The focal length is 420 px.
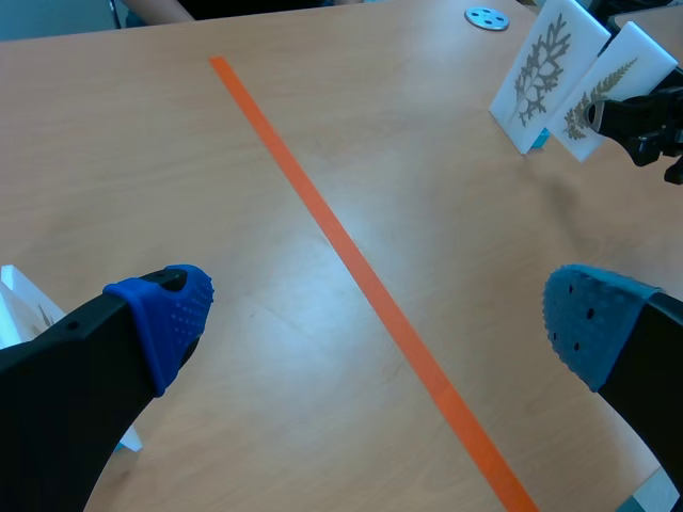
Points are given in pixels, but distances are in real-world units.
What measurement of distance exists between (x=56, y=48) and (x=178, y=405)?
1.457ft

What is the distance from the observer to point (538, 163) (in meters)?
0.47

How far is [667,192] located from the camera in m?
0.48

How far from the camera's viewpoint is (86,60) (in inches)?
18.34

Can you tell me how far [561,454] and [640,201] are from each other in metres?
0.32

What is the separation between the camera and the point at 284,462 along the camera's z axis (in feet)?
0.89

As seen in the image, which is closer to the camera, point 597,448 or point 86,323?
point 86,323

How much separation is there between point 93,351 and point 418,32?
0.65 metres

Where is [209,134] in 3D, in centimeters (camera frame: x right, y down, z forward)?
(-13.8, -13.2, 42.7)

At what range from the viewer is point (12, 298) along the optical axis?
0.683 ft

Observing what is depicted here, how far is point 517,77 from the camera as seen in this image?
0.48 metres

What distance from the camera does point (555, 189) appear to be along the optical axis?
45.4cm

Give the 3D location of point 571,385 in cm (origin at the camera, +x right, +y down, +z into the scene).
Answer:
(17.8, 9.6, 32.8)

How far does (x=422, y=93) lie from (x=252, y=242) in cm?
30.5

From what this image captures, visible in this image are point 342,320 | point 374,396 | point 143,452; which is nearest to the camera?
point 143,452

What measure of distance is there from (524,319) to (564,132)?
0.21 meters

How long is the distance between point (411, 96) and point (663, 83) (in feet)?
0.83

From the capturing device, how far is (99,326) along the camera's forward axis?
7.6 cm

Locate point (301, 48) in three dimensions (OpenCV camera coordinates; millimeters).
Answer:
(-56, -277, 535)

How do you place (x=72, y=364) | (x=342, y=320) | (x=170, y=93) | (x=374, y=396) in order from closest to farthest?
(x=72, y=364) < (x=374, y=396) < (x=342, y=320) < (x=170, y=93)

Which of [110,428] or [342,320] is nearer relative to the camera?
[110,428]

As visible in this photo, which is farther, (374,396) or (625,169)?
(625,169)

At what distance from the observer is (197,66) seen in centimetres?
48.6
